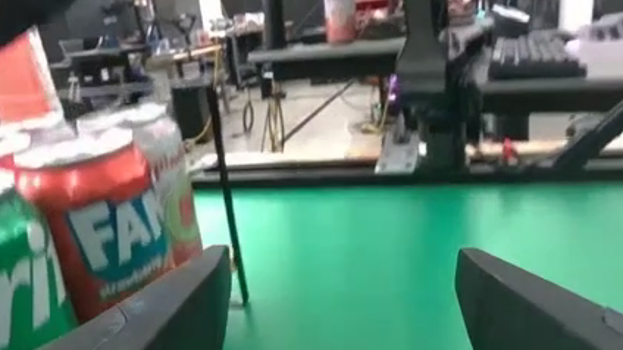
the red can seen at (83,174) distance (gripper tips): 15cm
